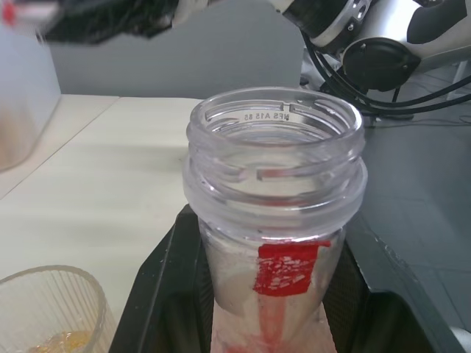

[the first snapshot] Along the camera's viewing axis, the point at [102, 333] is 0.118 m out.
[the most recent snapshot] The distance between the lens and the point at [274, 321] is 0.065 m.
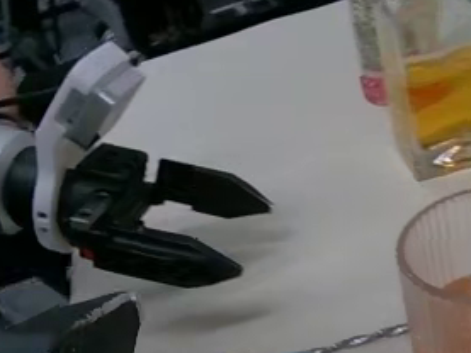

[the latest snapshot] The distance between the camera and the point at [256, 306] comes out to 0.363 m.
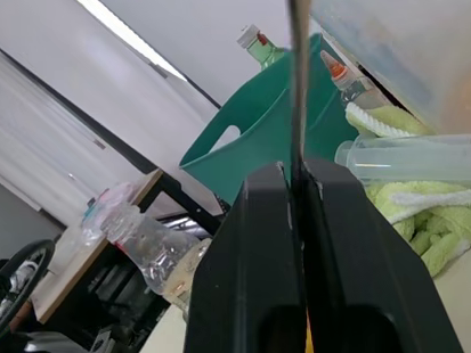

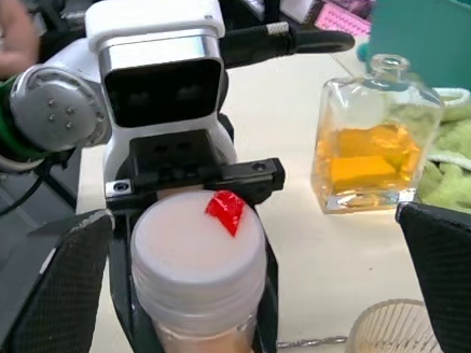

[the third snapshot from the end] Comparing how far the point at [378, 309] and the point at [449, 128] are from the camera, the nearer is the point at [378, 309].
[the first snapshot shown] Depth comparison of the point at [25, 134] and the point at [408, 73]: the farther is the point at [25, 134].
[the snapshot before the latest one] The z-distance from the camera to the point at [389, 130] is 0.393 m.
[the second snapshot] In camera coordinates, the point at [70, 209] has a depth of 0.362 m.
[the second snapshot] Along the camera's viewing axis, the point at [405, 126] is 0.430 m out.
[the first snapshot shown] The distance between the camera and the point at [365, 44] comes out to 0.249 m.
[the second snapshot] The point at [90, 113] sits 0.355 m from the camera.
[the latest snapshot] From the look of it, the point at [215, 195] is 0.123 m from the camera.
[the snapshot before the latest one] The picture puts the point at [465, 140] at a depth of 0.323 m.
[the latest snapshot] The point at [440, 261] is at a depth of 0.086 m.
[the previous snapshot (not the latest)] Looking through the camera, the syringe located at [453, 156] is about 0.328 m away.
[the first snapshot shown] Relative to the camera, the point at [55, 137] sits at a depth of 0.469 m.
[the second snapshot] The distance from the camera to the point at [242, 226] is 0.436 m.
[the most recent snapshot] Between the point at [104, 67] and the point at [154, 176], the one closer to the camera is the point at [104, 67].
